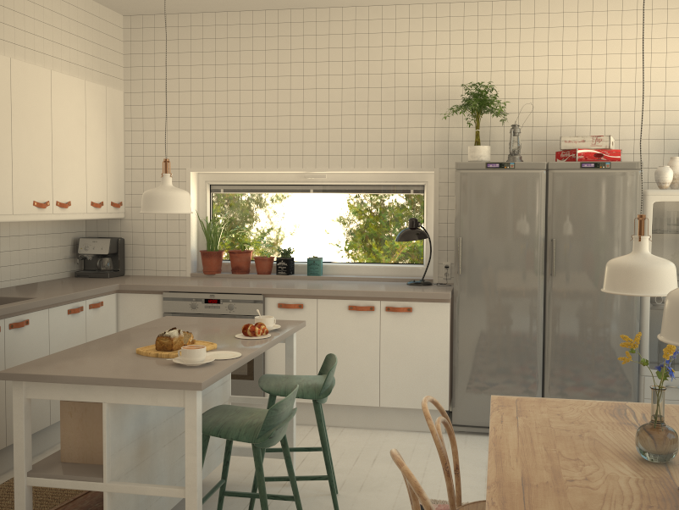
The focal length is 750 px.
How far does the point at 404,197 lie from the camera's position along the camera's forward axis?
5525mm

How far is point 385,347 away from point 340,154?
57.6 inches

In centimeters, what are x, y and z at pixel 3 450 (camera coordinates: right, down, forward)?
(-183, 107, 420)

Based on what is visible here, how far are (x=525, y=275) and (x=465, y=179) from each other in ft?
2.36

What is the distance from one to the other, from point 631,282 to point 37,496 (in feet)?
10.2

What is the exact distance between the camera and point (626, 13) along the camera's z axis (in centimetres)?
495

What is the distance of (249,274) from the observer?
18.6ft

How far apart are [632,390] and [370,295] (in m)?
1.73

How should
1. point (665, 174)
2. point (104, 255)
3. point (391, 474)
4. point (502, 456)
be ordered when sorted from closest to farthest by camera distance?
point (502, 456)
point (391, 474)
point (665, 174)
point (104, 255)

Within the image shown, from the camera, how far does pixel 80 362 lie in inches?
117

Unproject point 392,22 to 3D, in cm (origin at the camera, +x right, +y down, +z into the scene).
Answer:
(38, -165, 528)

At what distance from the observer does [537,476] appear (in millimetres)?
2017

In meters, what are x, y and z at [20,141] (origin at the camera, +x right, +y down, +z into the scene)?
(-1.90, -0.68, 4.54)

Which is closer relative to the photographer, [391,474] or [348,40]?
[391,474]

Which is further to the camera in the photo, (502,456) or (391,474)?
(391,474)

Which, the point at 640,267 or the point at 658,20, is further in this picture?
the point at 658,20

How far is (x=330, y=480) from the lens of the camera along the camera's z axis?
342cm

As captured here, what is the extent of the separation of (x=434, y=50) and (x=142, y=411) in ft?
10.9

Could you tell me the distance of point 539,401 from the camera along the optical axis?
9.15ft

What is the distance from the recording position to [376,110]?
5.35 metres

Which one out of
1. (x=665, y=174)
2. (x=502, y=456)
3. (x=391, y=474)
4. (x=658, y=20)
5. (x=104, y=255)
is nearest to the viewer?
(x=502, y=456)

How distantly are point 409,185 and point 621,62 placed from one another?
5.53 feet

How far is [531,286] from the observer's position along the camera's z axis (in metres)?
4.69
